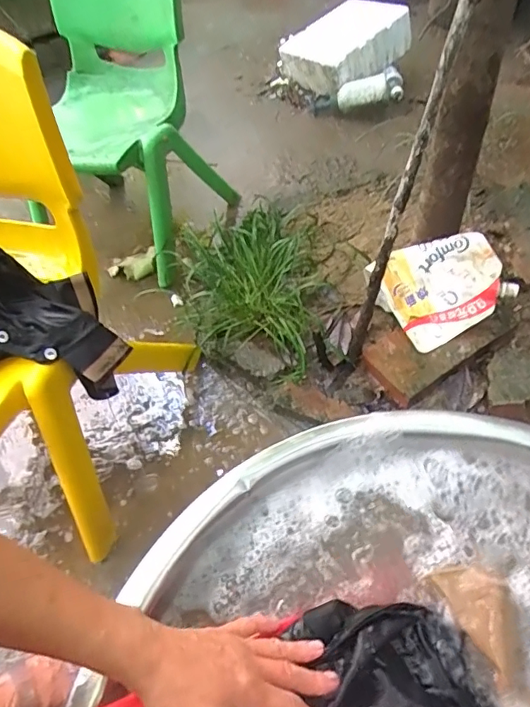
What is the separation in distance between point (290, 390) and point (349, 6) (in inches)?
50.40

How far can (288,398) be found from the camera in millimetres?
732

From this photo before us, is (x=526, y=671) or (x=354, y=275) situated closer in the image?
(x=526, y=671)

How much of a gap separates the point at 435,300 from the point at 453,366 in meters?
0.110

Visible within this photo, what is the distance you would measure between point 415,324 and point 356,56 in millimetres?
1009

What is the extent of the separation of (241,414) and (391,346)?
0.254 meters

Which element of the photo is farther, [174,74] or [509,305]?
[174,74]

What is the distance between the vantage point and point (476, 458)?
0.534 m

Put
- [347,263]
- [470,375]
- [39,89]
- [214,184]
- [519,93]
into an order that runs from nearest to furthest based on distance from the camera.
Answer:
[39,89] → [470,375] → [347,263] → [214,184] → [519,93]

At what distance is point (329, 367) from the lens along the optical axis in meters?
0.766

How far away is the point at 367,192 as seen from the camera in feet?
3.474

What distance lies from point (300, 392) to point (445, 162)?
391mm

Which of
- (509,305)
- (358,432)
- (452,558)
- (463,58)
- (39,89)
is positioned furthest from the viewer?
(509,305)

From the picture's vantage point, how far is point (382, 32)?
54.09 inches

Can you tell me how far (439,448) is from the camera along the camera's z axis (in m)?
0.544

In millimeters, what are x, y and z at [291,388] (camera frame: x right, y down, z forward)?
(40, 53, 742)

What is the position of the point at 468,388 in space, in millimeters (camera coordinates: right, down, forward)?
(299, 51, 717)

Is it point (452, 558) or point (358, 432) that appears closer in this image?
point (452, 558)

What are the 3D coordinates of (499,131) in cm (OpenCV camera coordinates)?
(57.4, -54.5, 119.4)

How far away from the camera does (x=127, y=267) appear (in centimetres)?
97.7

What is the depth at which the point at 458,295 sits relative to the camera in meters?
0.742

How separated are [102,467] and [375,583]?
43.4 centimetres

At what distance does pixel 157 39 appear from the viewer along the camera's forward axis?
1098 mm
